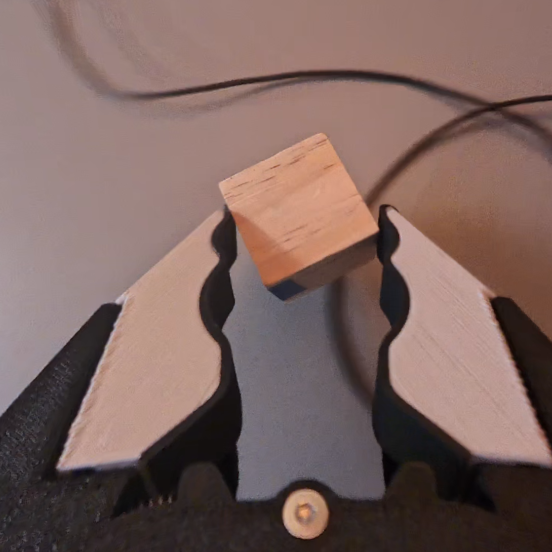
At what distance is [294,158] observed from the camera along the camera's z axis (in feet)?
0.436

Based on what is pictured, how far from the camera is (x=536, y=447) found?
62 millimetres

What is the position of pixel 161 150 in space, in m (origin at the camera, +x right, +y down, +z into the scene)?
(-0.055, -0.064, 0.204)

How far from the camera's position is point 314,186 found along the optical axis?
0.424 ft

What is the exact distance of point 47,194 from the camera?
0.201m

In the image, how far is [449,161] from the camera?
0.648 feet

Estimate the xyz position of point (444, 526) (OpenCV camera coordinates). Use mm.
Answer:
(21, 31, 51)

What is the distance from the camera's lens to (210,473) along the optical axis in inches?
2.45

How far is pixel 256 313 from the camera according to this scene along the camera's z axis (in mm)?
185

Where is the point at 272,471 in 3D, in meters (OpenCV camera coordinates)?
(0.000, 0.078, 0.171)

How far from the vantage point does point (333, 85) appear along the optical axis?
209 mm

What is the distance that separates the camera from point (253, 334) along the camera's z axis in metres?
0.183
